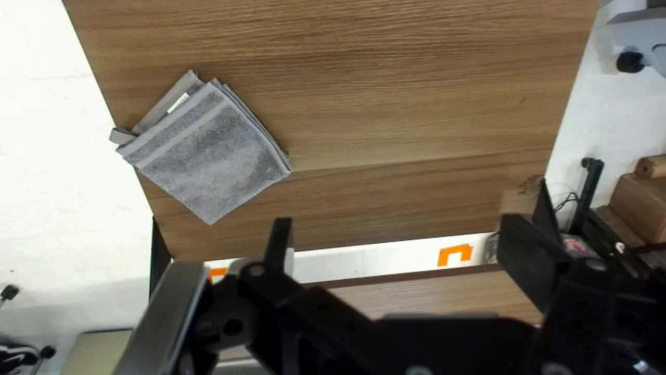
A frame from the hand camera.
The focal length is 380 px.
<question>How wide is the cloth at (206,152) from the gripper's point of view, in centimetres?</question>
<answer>17.0 cm</answer>
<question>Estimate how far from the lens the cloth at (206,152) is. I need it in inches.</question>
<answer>19.7 in</answer>
